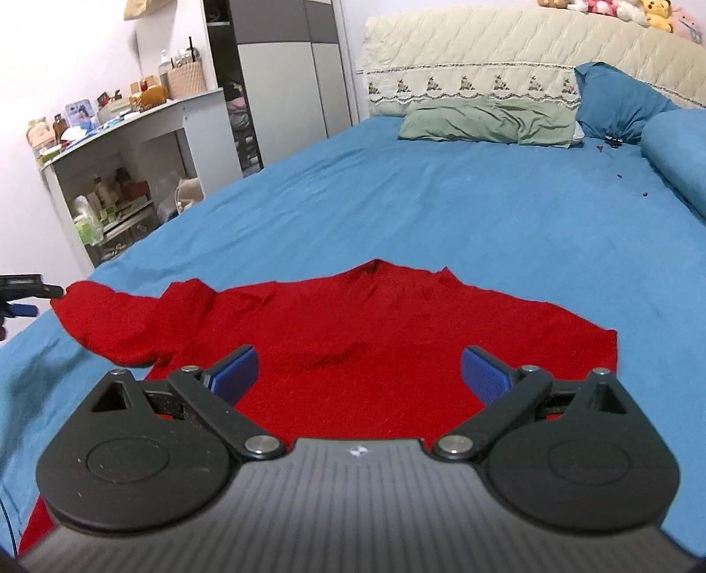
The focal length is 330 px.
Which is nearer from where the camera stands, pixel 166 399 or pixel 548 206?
pixel 166 399

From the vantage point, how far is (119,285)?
48.8 cm

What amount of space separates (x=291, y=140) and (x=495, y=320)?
1512mm

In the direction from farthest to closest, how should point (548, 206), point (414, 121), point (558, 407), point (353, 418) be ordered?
point (414, 121) → point (548, 206) → point (353, 418) → point (558, 407)

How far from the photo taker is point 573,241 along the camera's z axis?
1.457ft

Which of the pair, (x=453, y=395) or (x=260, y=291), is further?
(x=260, y=291)

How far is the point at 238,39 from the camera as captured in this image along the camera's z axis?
3.383 ft

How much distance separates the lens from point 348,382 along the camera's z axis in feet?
0.933

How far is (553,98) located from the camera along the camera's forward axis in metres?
1.010

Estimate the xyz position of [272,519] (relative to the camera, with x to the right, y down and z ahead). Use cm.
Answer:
(-1.4, 3.7, 4.1)

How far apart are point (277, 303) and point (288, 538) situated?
0.371 m

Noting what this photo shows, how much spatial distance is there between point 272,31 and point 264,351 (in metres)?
1.615

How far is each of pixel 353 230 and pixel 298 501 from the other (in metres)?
0.539

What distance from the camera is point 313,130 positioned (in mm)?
1578

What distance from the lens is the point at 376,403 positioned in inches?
10.27

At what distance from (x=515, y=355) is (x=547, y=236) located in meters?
0.290

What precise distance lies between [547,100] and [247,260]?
51.48 inches

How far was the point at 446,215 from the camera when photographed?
0.574 m

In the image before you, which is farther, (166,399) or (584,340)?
(584,340)

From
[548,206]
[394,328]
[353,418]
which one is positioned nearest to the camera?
[353,418]

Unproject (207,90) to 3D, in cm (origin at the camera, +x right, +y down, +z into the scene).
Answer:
(-56.7, -74.6, 97.2)

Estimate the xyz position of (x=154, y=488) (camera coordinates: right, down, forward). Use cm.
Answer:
(-3.6, 3.5, 4.2)

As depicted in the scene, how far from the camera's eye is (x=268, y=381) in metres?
0.294
